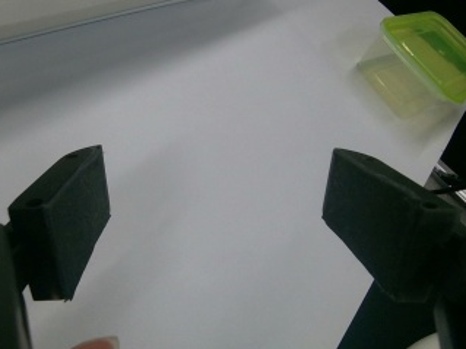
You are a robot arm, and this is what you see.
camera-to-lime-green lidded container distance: 317 millimetres.
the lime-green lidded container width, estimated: 102 millimetres.
